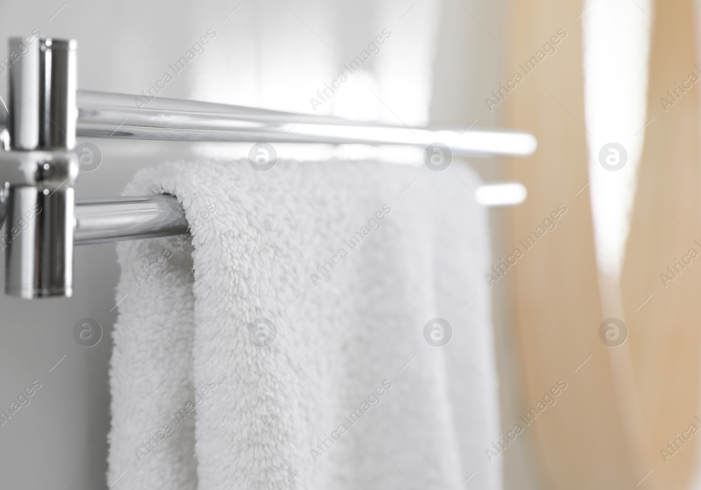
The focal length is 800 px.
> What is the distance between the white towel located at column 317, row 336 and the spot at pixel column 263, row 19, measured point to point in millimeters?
196
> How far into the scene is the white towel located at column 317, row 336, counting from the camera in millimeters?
394
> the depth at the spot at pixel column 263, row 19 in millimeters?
469
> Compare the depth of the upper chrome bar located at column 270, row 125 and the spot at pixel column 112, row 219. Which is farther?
upper chrome bar located at column 270, row 125
